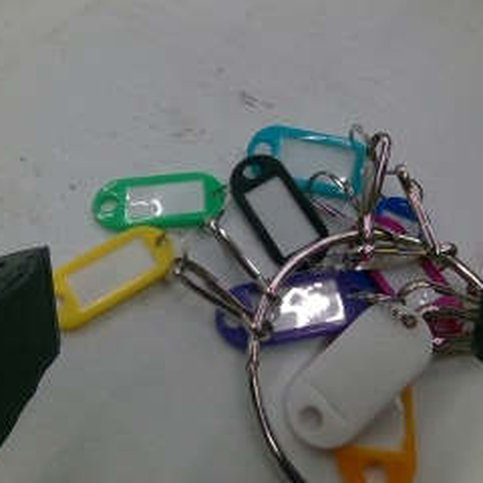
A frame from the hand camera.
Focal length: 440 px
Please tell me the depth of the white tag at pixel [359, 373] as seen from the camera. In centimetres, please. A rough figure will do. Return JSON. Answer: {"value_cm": 12}
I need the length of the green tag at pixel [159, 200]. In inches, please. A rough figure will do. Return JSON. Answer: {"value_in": 2}
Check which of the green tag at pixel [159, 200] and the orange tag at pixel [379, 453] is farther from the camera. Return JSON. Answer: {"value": "green tag"}
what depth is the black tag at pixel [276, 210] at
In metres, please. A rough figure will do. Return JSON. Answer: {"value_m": 0.16}
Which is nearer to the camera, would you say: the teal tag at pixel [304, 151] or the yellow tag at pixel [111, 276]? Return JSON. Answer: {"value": "yellow tag"}
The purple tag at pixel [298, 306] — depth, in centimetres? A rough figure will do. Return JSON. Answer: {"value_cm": 14}
